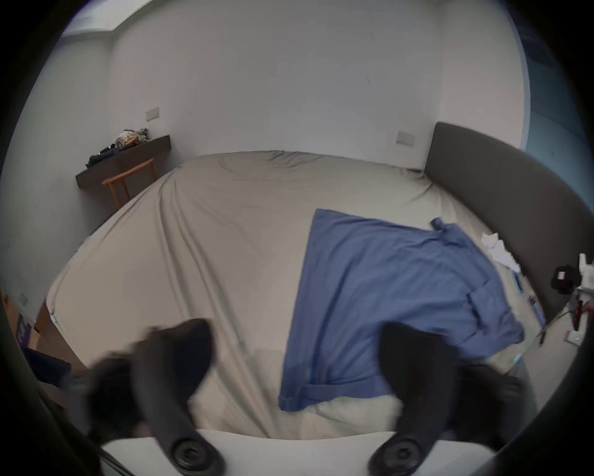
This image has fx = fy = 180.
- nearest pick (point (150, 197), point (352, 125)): point (150, 197)
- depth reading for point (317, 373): 8.9 inches
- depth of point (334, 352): 9.8 inches
